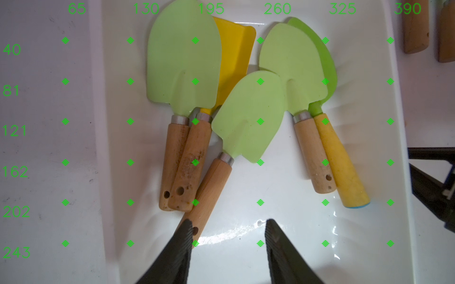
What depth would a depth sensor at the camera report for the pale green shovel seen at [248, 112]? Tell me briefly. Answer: Roughly 0.177 meters.
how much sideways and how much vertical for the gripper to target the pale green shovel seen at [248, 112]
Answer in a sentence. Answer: Shift 0.023 meters to the right and 0.033 meters up.
